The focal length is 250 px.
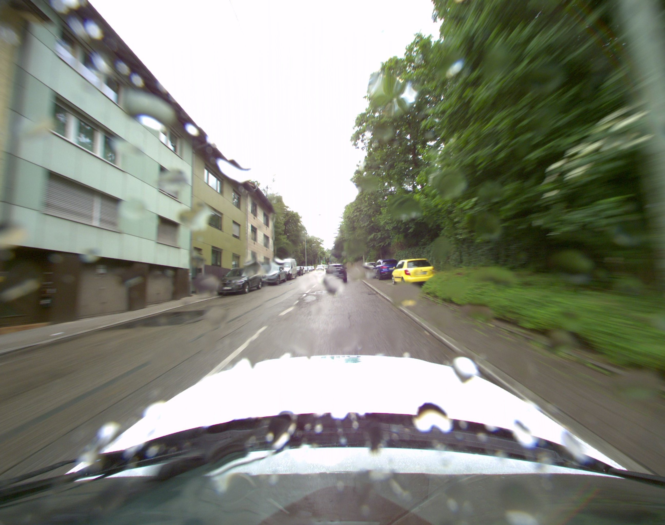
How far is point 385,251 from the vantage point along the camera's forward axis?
33780 mm

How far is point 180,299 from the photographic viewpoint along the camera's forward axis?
1366 cm

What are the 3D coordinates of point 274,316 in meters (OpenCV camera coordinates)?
(-1.87, 1.62, 7.39)

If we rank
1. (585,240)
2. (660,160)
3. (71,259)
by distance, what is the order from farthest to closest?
1. (71,259)
2. (585,240)
3. (660,160)

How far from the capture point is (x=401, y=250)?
2594 cm

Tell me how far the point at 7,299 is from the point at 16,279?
0.54 metres

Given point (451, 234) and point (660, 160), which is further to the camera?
point (451, 234)

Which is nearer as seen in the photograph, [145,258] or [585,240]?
[585,240]

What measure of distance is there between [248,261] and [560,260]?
74.6 feet

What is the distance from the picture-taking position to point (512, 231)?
6.95 meters

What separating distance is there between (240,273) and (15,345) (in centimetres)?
964

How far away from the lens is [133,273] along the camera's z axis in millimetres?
10805

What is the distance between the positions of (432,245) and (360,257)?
38.7 meters

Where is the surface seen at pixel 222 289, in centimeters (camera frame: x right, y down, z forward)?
(-672, 166, 1463)

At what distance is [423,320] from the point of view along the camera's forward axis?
19.7 ft

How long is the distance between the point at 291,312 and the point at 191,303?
6710mm

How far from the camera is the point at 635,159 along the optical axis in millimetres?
2972

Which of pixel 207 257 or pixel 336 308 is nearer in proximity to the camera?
pixel 336 308

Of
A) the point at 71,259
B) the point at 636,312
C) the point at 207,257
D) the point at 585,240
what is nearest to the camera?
the point at 636,312

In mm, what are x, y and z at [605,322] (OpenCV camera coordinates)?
(3544, 794, 3280)

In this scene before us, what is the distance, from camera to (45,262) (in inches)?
309

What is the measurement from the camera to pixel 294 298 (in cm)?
1152

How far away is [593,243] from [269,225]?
31.1m
